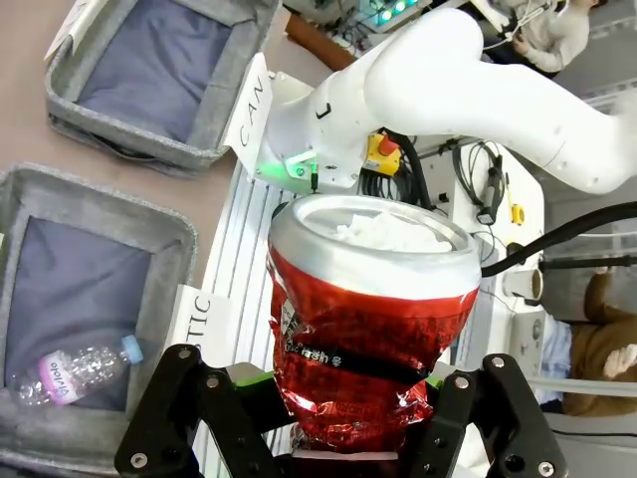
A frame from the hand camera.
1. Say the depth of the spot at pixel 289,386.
approx. 9.7 centimeters
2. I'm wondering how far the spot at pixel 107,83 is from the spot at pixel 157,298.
approx. 27.3 centimeters
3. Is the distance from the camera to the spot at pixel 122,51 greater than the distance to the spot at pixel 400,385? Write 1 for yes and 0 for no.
1
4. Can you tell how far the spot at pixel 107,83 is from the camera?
approx. 35.9 centimeters
